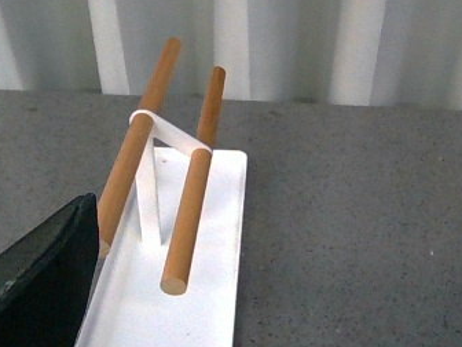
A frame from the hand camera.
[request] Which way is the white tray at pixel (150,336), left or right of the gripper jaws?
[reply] left
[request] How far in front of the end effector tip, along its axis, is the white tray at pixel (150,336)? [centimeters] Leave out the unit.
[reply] 18.1
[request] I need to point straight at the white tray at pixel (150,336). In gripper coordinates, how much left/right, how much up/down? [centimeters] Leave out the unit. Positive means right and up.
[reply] [-9.3, -27.5]
